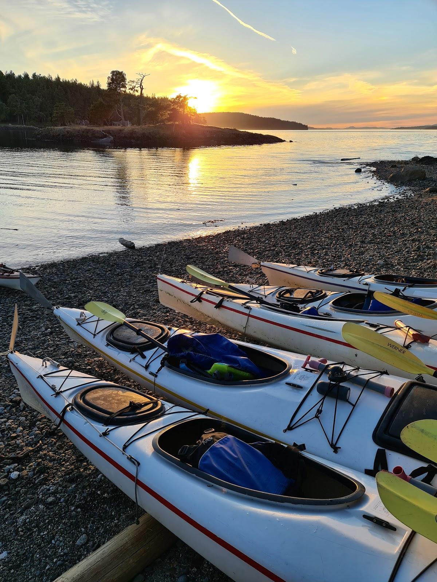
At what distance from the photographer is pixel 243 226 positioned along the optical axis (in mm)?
16969

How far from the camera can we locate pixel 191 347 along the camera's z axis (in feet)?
16.3

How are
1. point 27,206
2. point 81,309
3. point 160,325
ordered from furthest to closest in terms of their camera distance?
point 27,206 → point 81,309 → point 160,325

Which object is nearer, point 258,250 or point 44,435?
point 44,435

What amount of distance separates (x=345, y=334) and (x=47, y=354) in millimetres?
5004

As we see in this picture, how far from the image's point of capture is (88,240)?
1483 cm

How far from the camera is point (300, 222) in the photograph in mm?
16375

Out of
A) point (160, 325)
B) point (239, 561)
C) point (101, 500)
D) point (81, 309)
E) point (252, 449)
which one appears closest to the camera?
point (239, 561)

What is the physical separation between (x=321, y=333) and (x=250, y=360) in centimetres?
161

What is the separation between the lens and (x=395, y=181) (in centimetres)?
2947

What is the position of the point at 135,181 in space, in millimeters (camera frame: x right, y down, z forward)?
(-6889, -9090, 30297)

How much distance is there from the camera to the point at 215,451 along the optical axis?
123 inches

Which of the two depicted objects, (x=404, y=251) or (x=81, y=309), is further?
(x=404, y=251)

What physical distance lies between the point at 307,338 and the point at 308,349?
0.18m

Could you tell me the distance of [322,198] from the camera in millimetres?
24453

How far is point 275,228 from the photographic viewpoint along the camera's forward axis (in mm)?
15500

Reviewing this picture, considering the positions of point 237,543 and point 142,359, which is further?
point 142,359

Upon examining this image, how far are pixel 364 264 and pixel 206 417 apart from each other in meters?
7.79

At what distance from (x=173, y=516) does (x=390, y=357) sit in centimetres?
272

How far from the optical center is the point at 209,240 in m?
14.0

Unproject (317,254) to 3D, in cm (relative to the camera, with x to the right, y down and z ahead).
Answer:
(305, -113, 1134)

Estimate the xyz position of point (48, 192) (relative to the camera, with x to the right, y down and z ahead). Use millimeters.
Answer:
(-11395, -6583, 24547)

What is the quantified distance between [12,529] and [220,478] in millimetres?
2158
